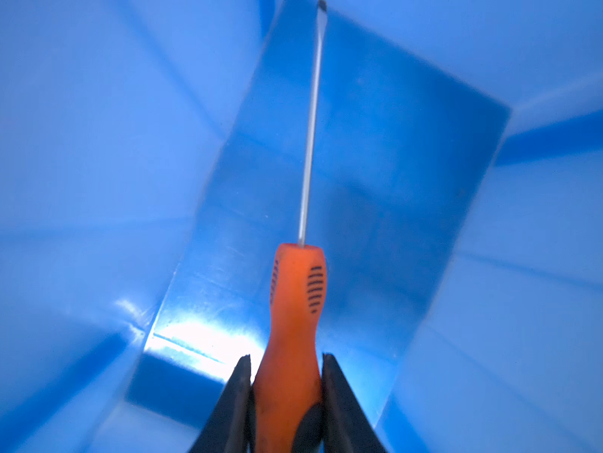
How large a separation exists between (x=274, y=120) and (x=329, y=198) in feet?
0.14

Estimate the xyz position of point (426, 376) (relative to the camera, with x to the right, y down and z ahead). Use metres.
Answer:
(0.058, 0.065, 0.123)

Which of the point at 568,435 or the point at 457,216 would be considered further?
the point at 457,216

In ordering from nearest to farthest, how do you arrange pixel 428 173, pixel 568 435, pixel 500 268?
pixel 568 435 < pixel 500 268 < pixel 428 173

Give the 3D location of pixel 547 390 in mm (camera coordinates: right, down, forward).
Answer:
(73, 46, 81)

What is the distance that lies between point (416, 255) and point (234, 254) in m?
0.09

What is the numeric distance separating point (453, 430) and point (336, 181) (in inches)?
4.15

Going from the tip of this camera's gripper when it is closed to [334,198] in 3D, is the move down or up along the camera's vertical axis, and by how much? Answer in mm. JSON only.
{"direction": "up", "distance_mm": 63}

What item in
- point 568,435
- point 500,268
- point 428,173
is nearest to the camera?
point 568,435

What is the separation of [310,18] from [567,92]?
11.2 cm

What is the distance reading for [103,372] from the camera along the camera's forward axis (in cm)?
8.9

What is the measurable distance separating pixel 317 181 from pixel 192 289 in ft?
0.26

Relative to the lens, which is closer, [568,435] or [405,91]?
[568,435]

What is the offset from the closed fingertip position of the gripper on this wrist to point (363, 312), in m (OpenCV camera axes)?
(0.038, -0.008, 0.039)

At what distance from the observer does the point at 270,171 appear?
0.12 m

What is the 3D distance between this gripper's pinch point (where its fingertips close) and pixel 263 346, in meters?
0.04

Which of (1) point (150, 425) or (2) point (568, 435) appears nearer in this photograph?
(2) point (568, 435)

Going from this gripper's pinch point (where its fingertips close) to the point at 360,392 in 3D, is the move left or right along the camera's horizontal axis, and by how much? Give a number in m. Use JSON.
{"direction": "right", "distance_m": 0.037}

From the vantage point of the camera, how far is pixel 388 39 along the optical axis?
0.12m

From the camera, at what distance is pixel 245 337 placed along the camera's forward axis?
0.416ft

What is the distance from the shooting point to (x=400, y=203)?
131 millimetres

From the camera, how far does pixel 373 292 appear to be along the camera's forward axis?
0.437 ft

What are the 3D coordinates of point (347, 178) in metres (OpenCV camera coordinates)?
(0.022, -0.022, 0.127)

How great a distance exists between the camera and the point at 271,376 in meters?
0.07

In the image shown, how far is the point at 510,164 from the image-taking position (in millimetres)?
125

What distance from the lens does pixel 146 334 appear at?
11.8cm

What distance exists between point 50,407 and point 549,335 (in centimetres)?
14.8
